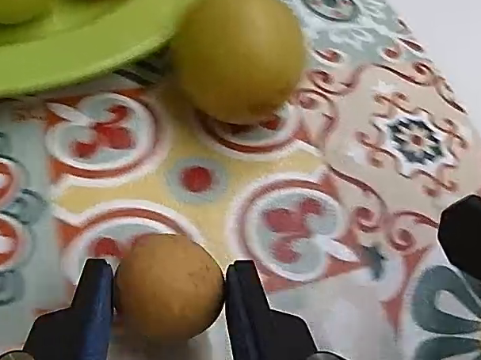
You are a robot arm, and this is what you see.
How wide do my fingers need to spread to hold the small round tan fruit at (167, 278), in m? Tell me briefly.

Maybe 0.027 metres.

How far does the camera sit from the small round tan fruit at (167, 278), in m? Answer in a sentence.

I'd estimate 0.113 metres.

